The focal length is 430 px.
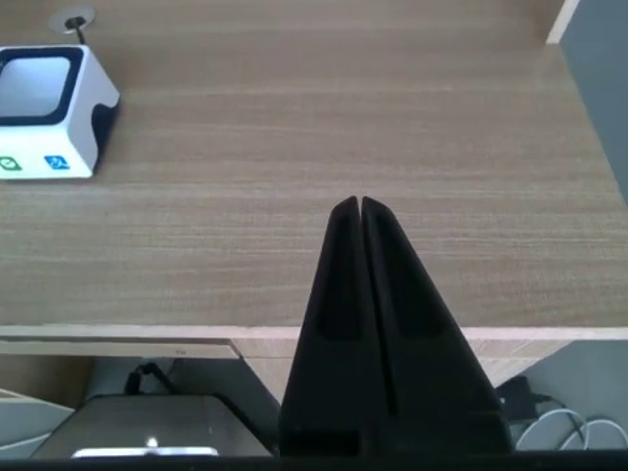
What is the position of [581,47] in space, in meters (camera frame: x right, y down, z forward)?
(1.063, -0.746, 1.655)

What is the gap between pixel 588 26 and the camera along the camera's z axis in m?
1.731

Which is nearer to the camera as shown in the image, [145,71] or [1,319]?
[1,319]

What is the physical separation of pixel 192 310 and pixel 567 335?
0.305 metres

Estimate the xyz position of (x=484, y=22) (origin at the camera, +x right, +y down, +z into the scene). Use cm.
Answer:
(21.7, -27.1, 53.4)

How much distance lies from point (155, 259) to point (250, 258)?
83 millimetres

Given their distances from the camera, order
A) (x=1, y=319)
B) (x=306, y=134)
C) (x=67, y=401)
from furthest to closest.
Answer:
1. (x=67, y=401)
2. (x=306, y=134)
3. (x=1, y=319)

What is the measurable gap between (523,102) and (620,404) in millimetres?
942

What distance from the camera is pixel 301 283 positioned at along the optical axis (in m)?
0.356

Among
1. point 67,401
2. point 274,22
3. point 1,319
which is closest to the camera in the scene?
point 1,319

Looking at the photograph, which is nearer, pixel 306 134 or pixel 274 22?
pixel 306 134

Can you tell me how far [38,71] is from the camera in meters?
0.399

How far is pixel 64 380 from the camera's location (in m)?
0.967

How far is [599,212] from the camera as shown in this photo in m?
0.388

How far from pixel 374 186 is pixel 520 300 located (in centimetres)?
16.1

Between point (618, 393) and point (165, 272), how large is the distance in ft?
3.792

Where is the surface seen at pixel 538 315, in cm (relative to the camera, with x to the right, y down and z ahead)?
(18.1, 6.5, 33.9)

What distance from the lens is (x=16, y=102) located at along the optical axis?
38.4 cm

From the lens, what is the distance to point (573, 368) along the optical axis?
1060mm

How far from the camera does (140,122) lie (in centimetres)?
45.7

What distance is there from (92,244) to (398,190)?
11.09 inches

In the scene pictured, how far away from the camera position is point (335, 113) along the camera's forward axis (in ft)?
1.497

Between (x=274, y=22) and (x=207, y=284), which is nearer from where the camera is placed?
(x=207, y=284)
